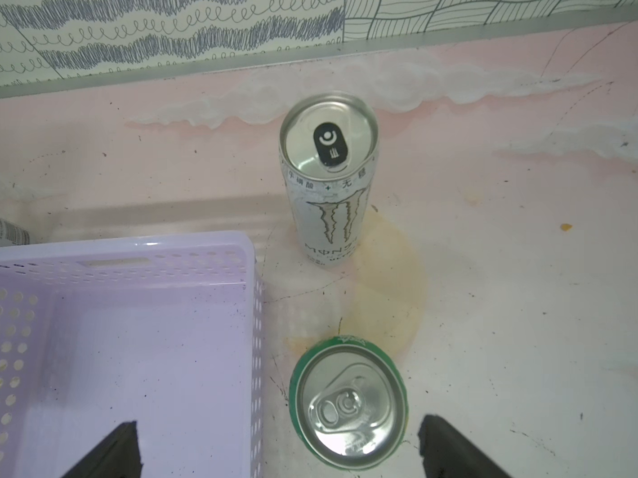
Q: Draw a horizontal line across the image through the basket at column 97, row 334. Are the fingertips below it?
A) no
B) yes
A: B) yes
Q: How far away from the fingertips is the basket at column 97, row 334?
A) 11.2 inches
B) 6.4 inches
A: A) 11.2 inches
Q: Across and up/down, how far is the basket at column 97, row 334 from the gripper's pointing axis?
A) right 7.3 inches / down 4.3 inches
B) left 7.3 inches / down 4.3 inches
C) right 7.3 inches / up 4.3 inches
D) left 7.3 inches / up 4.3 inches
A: B) left 7.3 inches / down 4.3 inches
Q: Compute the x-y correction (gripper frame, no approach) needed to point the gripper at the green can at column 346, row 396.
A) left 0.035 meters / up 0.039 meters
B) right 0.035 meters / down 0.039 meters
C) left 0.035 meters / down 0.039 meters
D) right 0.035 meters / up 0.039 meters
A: B) right 0.035 meters / down 0.039 meters
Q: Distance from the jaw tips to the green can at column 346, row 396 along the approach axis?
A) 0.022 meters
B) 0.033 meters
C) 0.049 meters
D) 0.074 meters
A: C) 0.049 meters
